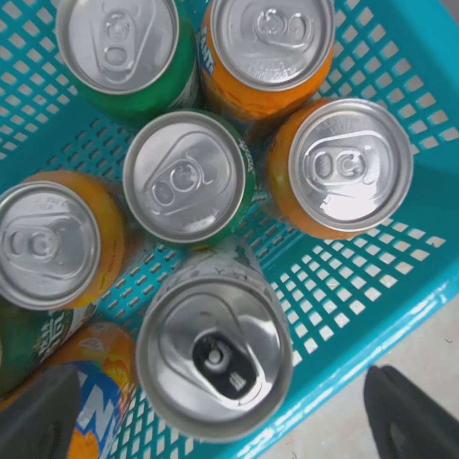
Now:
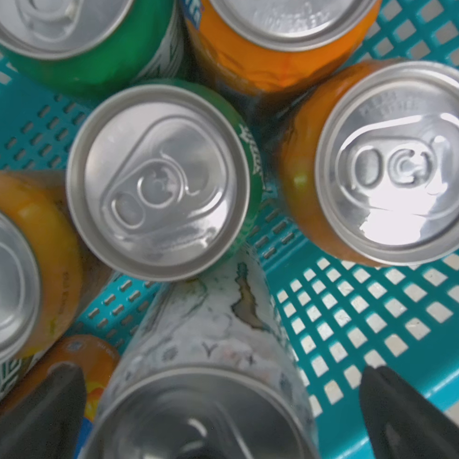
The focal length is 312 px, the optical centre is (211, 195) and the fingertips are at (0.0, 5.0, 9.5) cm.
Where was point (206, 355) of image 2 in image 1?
[218, 273]
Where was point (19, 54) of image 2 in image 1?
[95, 91]
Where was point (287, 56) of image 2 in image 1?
[270, 94]
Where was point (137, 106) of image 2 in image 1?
[170, 125]
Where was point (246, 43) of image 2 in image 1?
[243, 86]
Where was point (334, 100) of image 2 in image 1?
[300, 122]
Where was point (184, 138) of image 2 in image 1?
[202, 146]
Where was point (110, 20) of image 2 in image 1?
[156, 71]
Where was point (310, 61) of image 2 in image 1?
[285, 98]
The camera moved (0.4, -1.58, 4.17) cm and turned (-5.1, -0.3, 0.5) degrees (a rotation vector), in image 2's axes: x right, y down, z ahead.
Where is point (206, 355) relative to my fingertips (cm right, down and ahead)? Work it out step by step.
Same point in image 1: (218, 273)
Lens distortion: small
Without the rotation = (218, 273) rotated by (5.1, 0.3, -0.5) degrees = (220, 244)
Parallax in y = 244 − 355 = -111 px
Pixels from centre = 244 − 195 = 49 px
Depth = (focal length × move down − pixels from centre × move ahead) / parallax = (312 × (-1.58) − 49 × 4.17) / (-111) = (-492.96 − 204.33) / (-111) = -697.29 / (-111) = 6.3 cm
Right of the camera ≈ -0.1 cm
Down from the camera ≈ 3.0 cm
Offset = (right, down, depth) − fingertips = (-0.1, 3.0, 6.3) − (0.0, 5.0, 9.5) = (-0.1, -2.0, -3.2) cm
Between the fingers? no
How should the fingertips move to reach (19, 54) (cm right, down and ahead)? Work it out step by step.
Same point in image 1: (95, 91)
Lens distortion: small
Without the rotation = (95, 91) rotated by (5.1, 0.3, -0.5) degrees = (92, 60)
Parallax in x = 92 − 19 = 73 px
Pixels from centre = 92 − 211 = -119 px
Depth = (focal length × move right − pixels from centre × move ahead) / parallax = (312 × 0.4 − (-119) × 4.17) / 73 = (124.8 − (-496.23)) / 73 = 621.03 / 73 = 8.5 cm
Right of the camera ≈ -5.3 cm
Down from the camera ≈ -3.6 cm
Offset = (right, down, depth) − fingertips = (-5.3, -3.6, 8.5) − (0.0, 5.0, 9.5) = (-5.3, -8.6, -1.0) cm
Between the fingers? no
